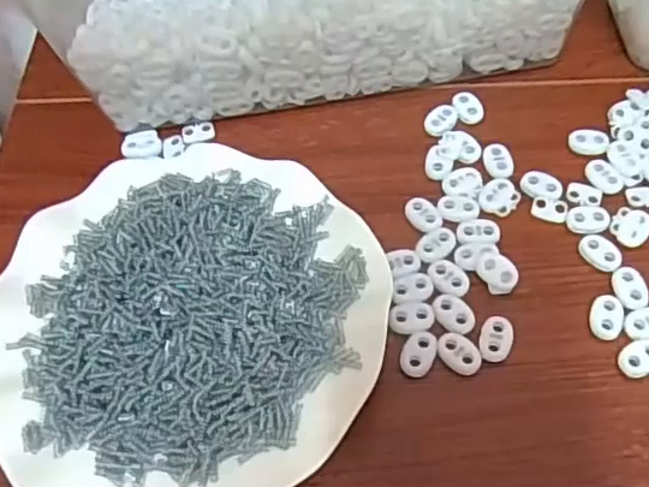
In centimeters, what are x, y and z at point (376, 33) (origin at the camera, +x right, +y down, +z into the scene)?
(2.8, -11.4, 36.3)

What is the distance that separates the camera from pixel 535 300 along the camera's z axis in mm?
332

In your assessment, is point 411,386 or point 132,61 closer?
point 411,386

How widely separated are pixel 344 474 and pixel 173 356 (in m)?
0.094

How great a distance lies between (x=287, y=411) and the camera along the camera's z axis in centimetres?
30.0

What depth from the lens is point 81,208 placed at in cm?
35.8

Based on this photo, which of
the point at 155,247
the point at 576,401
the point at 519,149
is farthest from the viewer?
the point at 519,149

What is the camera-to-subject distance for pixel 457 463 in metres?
0.304

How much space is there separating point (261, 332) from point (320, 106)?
15.8 cm

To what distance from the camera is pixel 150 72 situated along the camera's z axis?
370 mm

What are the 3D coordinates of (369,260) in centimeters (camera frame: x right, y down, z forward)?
(2.2, 0.8, 32.8)

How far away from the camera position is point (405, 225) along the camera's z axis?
35.6 cm

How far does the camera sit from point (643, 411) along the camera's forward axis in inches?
11.87

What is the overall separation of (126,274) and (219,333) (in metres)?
0.057

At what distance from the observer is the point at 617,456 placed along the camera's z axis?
29.4 cm

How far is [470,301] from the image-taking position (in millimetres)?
333

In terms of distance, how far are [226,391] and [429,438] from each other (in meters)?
0.095

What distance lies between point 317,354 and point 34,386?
0.412ft

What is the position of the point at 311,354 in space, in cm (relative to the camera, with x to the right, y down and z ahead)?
(-0.5, 5.0, 31.2)

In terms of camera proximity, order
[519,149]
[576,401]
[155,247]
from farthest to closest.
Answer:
1. [519,149]
2. [155,247]
3. [576,401]

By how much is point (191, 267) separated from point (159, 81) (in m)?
0.112

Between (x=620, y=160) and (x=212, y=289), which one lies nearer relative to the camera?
(x=212, y=289)
